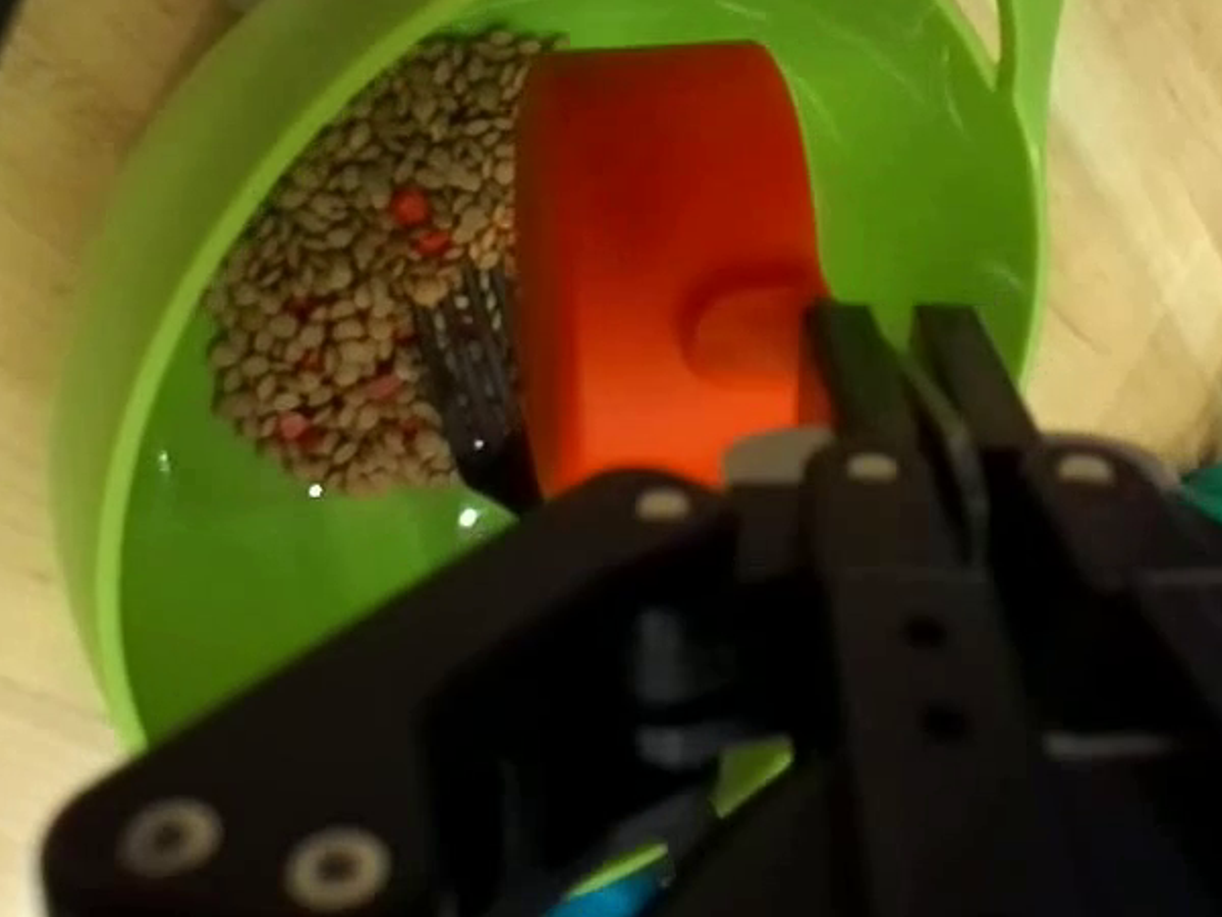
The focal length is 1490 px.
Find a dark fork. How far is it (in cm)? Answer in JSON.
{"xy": [467, 351], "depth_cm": 31.0}
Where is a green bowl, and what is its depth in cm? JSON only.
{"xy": [223, 569], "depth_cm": 28.2}
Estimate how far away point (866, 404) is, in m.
0.143
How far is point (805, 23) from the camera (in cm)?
28.7
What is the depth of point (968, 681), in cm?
9.3
